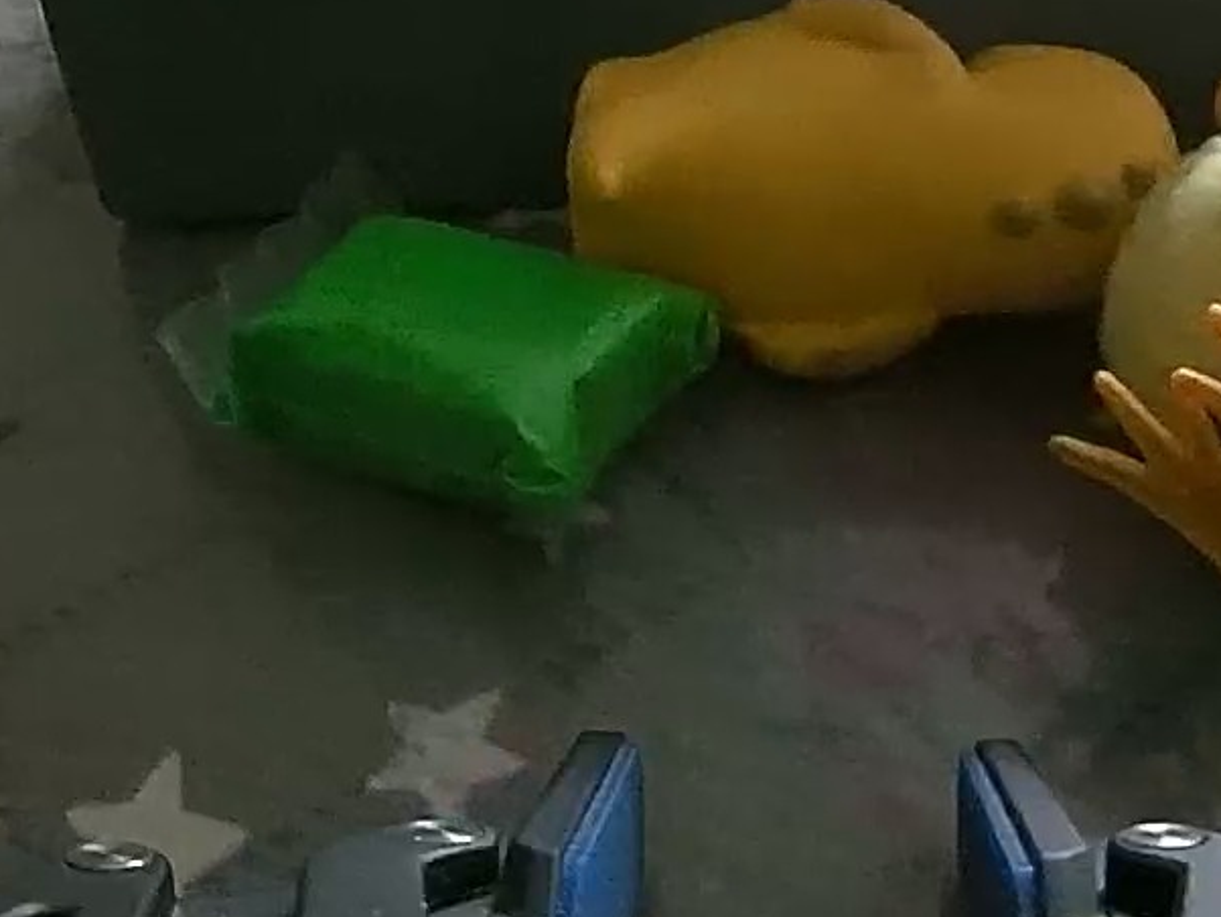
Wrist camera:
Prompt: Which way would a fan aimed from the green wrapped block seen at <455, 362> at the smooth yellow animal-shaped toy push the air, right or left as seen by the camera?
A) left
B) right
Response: B)

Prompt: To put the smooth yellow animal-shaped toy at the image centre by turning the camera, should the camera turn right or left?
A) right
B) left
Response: A)

